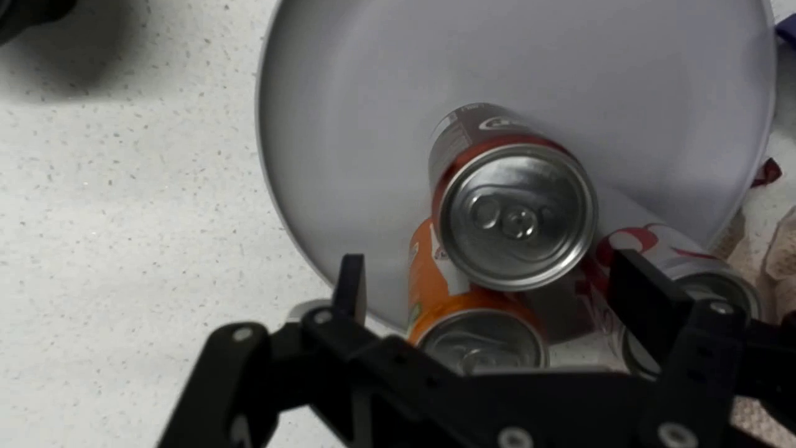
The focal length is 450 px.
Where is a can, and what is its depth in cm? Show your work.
Location: (512, 191)
Opposite edges: (432, 201), (592, 190)
Size in pixels = √((592 - 432)² + (201 - 190)²) = 160 px
Actual size ≈ 5.4 cm
Distance = focal length × actual size / size in pixels = 450 × 5.4 / 160 = 15.2 cm
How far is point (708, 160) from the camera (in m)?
0.250
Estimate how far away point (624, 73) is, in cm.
23.8
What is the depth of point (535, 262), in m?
0.160
